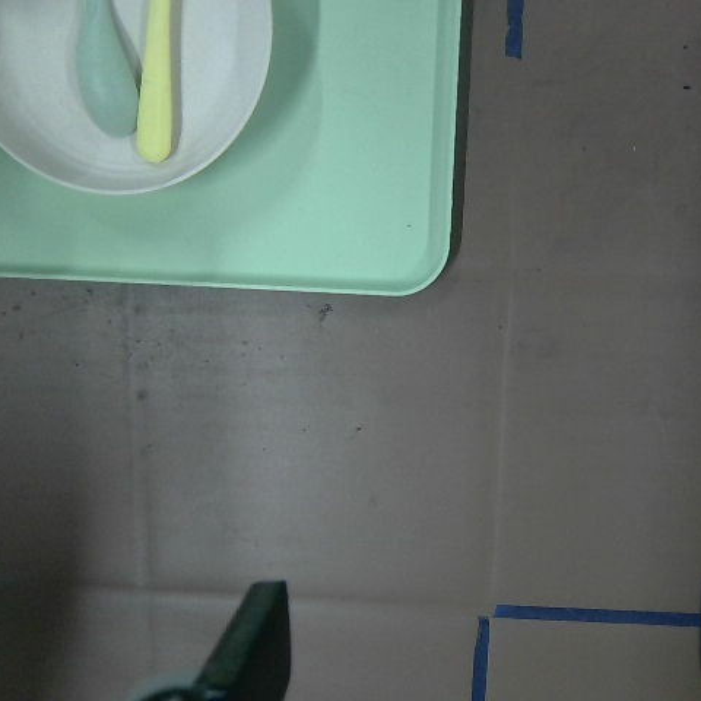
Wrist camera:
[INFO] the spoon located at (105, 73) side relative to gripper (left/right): left
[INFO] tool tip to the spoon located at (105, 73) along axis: 10.9 inches
